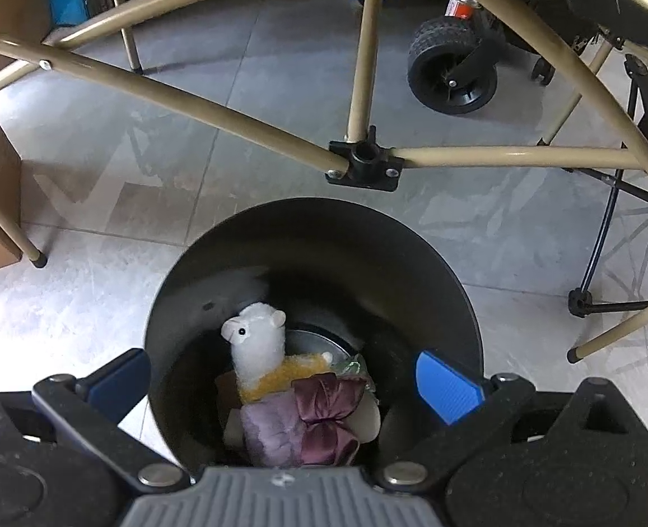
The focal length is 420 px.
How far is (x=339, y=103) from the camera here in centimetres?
71.6

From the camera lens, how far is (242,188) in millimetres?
613

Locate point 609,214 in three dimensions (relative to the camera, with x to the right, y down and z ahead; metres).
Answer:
(0.462, -0.073, 0.556)

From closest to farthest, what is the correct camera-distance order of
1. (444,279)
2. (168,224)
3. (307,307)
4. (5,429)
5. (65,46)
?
(5,429) < (65,46) < (444,279) < (307,307) < (168,224)

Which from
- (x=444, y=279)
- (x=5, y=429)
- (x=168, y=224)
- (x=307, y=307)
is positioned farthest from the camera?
(x=168, y=224)

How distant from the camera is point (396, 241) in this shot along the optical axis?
0.30 m

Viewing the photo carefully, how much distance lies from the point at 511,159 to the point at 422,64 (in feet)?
1.62

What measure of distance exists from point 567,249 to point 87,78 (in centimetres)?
72.6

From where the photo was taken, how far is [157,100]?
216mm

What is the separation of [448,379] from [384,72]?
781mm

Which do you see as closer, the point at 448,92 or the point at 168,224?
the point at 168,224

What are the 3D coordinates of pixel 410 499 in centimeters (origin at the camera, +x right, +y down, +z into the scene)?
(1.4, 3.6, 5.6)

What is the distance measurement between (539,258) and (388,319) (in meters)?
0.38

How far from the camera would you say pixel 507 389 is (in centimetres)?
9.2

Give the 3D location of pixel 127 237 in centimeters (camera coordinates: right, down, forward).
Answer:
(-28.2, -3.7, 55.6)

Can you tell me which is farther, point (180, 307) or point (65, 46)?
point (180, 307)

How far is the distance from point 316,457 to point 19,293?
478 millimetres

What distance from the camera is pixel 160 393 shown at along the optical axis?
24.3 cm

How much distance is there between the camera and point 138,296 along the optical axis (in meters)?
0.52

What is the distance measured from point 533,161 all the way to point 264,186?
44.5 centimetres

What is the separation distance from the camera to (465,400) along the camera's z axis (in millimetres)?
106

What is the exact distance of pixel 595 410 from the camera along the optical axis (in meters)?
0.08

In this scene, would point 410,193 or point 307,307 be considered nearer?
point 307,307
